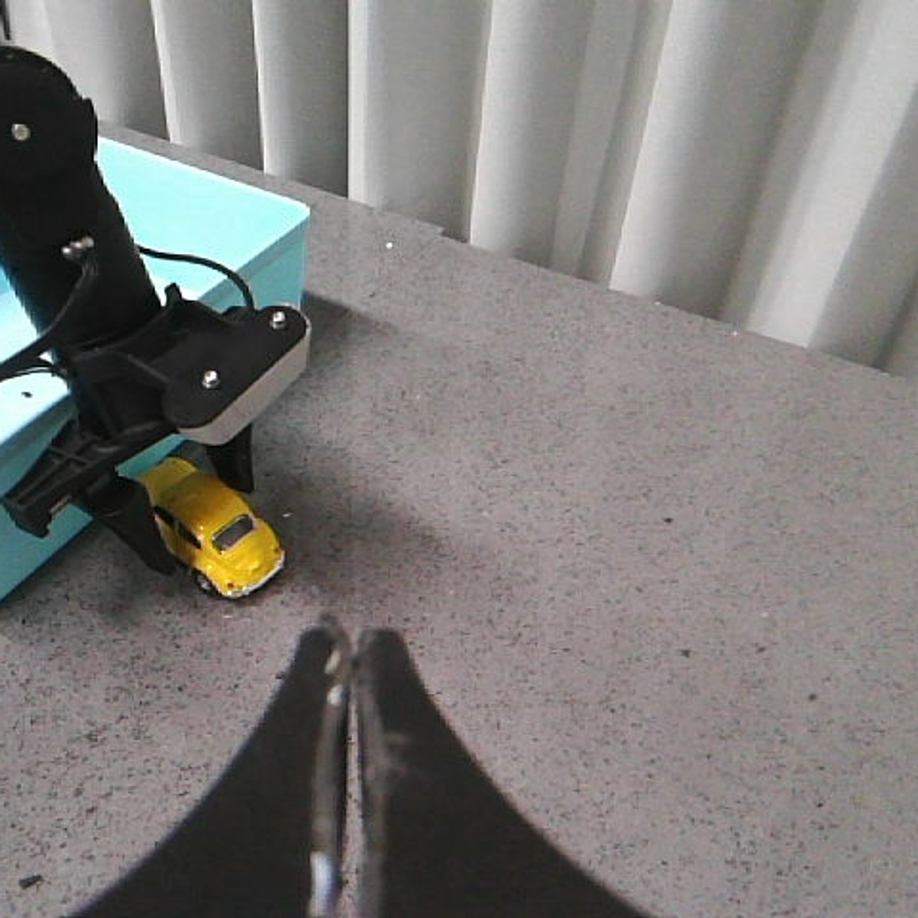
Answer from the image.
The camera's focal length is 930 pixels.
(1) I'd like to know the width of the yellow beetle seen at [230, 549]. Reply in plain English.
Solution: To fit around the yellow beetle seen at [230, 549], the fingers should spread 48 millimetres.
